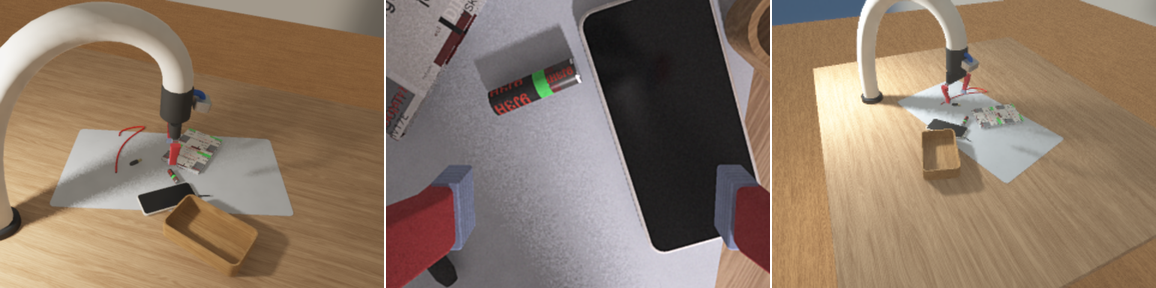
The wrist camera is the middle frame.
Estimate depth: the plug.
1: 167 mm
2: 104 mm
3: 434 mm
4: 269 mm
Answer:
4
What's the left-right, up-down, front-back correction to get the jaws on the phone?
1: left 40 mm, up 7 mm, forward 112 mm
2: right 40 mm, up 7 mm, forward 112 mm
Answer:
2
If you want to line up with the battery, is it a left or a right move?
1: left
2: right
Answer:
1
what in-plane offset gets the end effector aligned with the plug in the wrist cam view
1: right 88 mm, down 92 mm
2: left 88 mm, down 92 mm
3: right 88 mm, up 92 mm
4: left 88 mm, up 92 mm
Answer:
2
Is the battery higher or lower than the gripper's aim point in the wrist camera, and by what distance?
Answer:
Up 18 mm
Along the approach direction, how far is the battery past the fingertips?
1: 14 mm
2: 53 mm
3: 106 mm
4: 27 mm
Answer:
3
